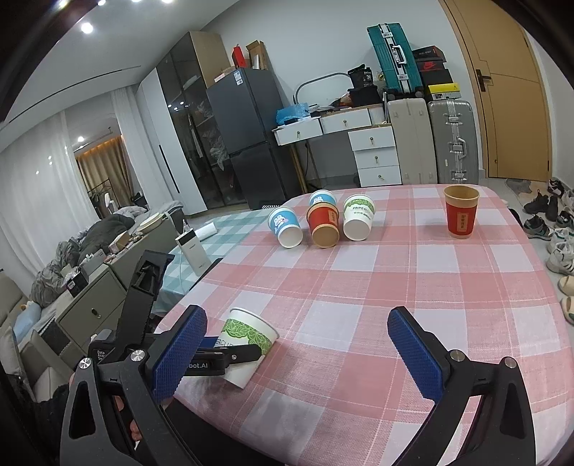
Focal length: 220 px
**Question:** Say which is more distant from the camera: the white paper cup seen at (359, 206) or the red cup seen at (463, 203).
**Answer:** The white paper cup lies farther out.

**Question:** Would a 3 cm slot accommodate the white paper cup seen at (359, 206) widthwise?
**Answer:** no

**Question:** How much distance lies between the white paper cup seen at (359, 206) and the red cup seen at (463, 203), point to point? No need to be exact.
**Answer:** About 22 cm apart.

